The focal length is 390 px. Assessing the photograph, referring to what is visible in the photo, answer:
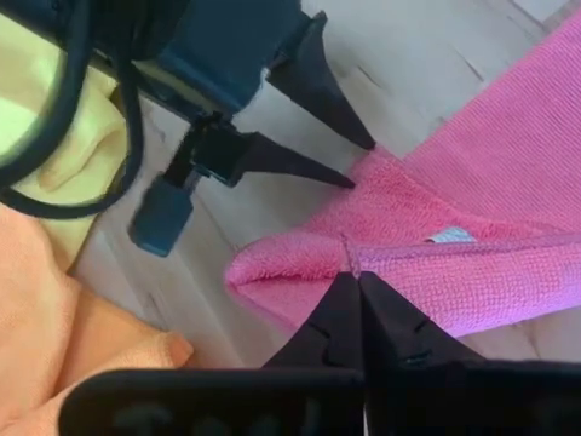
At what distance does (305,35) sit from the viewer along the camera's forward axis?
189mm

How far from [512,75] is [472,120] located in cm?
3.5

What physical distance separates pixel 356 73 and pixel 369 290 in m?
0.198

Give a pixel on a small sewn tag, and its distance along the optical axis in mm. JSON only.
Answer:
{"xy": [452, 236], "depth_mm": 203}

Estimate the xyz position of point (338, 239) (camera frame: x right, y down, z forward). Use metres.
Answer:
(0.027, 0.012, 0.222)

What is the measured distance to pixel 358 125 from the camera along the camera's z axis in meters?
0.222

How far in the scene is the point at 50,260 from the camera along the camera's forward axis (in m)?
0.282

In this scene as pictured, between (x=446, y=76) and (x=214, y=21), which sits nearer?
(x=214, y=21)

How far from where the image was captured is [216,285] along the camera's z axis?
0.257 m

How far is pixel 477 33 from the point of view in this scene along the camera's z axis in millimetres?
233

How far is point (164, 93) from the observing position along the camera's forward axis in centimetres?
17.6

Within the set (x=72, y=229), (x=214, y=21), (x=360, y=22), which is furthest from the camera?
(x=72, y=229)

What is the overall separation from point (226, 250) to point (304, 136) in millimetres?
90

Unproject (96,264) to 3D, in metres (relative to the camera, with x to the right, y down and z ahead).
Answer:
(-0.141, 0.034, 0.292)

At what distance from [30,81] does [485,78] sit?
1.110 ft

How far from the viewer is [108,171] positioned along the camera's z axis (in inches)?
11.82

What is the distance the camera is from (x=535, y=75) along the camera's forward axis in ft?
0.695

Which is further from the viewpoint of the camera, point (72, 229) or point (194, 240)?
point (72, 229)
